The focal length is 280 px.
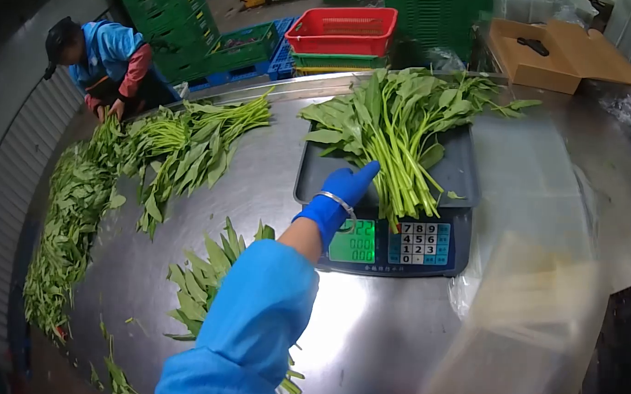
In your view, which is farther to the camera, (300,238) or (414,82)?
(414,82)

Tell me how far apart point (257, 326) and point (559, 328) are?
54.8cm

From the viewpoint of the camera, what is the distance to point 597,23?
24.67 inches

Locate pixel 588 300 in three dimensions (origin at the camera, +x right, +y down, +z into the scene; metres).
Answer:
(0.553, 0.230, 0.351)

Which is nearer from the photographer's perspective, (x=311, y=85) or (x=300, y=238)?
(x=300, y=238)

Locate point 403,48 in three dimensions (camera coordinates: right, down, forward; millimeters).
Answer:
(574, -1053, 1728)

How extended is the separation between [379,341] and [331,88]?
74.9cm

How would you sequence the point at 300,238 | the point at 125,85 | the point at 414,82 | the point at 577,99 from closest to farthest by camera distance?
1. the point at 300,238
2. the point at 414,82
3. the point at 577,99
4. the point at 125,85

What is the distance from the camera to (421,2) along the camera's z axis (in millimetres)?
1501

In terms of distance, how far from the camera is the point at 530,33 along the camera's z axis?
0.795 metres

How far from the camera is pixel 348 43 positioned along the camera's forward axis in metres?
1.380

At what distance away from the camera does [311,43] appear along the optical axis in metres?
1.458

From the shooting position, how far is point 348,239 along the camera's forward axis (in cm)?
52.5

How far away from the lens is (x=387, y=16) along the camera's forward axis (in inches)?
57.78

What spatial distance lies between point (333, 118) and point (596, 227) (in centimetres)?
68.9

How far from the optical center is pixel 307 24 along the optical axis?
162.0 cm

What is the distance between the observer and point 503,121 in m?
0.655

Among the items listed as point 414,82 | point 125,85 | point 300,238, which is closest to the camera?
point 300,238

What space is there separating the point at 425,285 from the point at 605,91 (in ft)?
3.327

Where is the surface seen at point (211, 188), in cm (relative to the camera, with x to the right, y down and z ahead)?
(-30.7, -2.5, 79.0)

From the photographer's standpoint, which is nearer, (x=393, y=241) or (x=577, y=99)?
(x=393, y=241)

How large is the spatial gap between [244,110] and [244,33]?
2439 millimetres

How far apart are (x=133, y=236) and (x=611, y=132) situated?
166.4 centimetres
